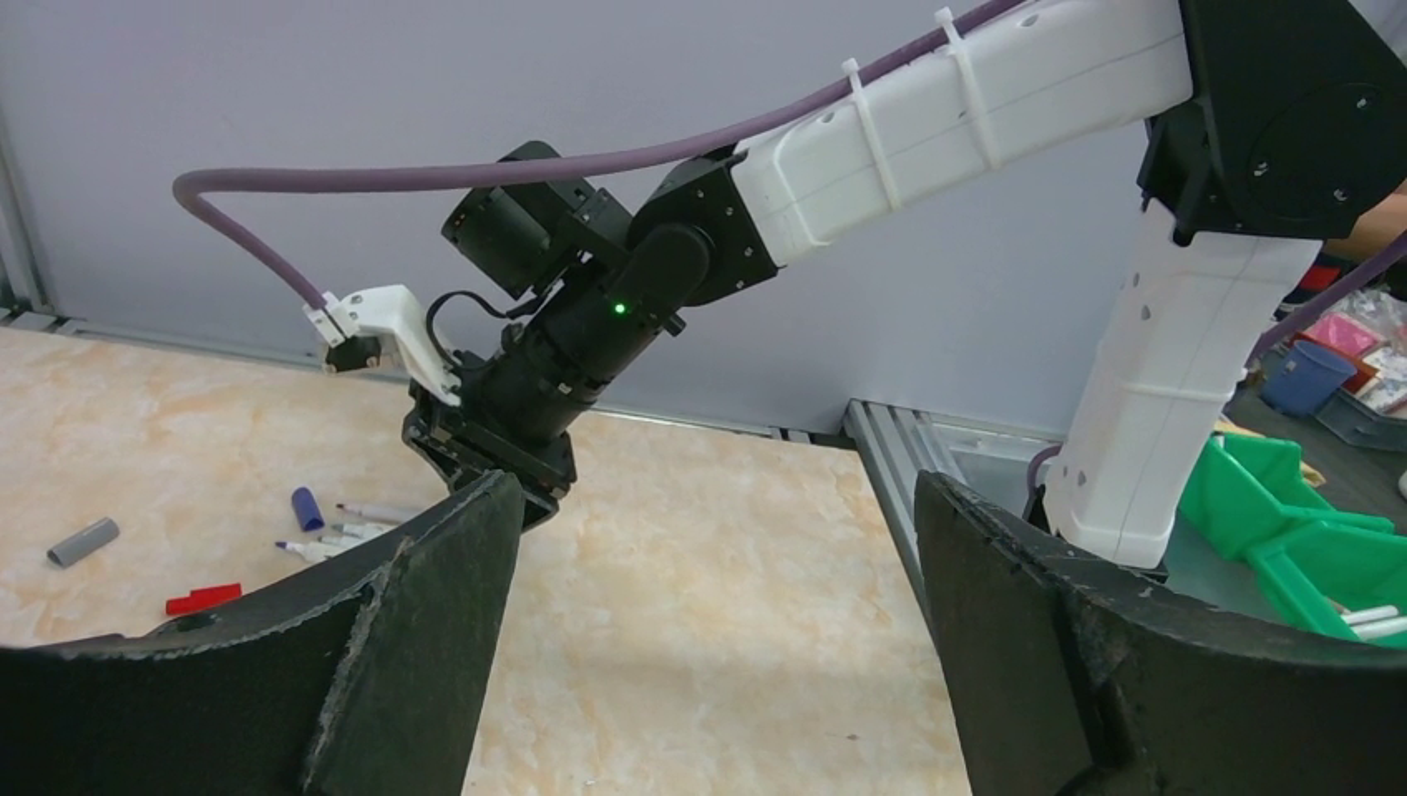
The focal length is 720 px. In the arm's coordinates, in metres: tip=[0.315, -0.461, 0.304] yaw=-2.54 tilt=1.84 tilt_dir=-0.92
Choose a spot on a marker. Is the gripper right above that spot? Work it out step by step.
Marker: pixel (374, 513)
Spot straight below the gripper: below the picture
Gap right in the picture ≈ -0.175 m
Gap up in the picture ≈ 0.236 m
Picture right, in the arm's axes = (cos(yaw), sin(yaw)) = (cos(-2.54), sin(-2.54)) = (-0.824, -0.566)
Picture up, in the arm's axes = (-sin(yaw), cos(yaw)) = (0.566, -0.824)
Move = gap right · picture right + gap up · picture up = -0.175 · (-0.824, -0.566) + 0.236 · (0.566, -0.824) = (0.278, -0.095) m
New position = tip + move = (0.315, -0.461) + (0.278, -0.095) = (0.593, -0.556) m
Distance to move = √(0.278² + (-0.095)²) = 0.294 m
Lined up (within 0.02 m)? 0.294 ≥ 0.02, so no
